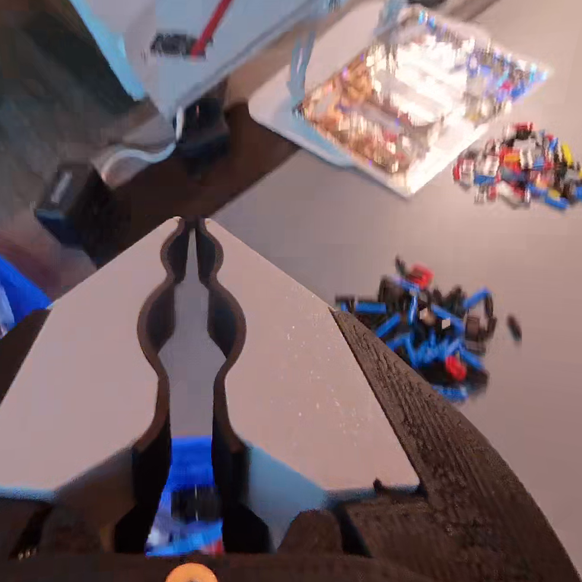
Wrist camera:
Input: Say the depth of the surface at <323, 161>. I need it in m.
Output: 0.498 meters.
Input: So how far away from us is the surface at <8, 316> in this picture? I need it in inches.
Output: 16.9 inches.
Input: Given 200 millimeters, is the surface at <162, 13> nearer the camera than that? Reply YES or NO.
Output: NO.
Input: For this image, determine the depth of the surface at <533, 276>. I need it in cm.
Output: 42.0 centimeters.
